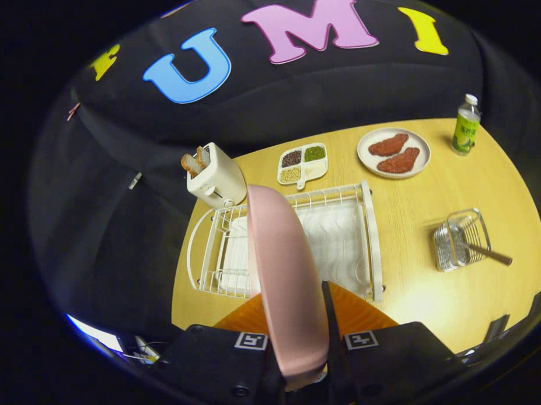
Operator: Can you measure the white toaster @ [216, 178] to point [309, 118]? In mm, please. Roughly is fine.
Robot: 393 millimetres
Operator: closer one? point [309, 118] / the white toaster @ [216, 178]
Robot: the white toaster @ [216, 178]
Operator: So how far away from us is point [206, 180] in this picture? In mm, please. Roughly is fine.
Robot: 488 millimetres
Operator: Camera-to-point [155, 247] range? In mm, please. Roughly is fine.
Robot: 830 millimetres
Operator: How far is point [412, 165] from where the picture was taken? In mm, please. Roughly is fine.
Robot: 364 millimetres
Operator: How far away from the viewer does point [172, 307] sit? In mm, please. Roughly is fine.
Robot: 514 millimetres
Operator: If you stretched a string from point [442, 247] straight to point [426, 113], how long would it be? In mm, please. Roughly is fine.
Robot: 593 millimetres
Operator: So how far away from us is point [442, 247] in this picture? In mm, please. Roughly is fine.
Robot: 229 millimetres
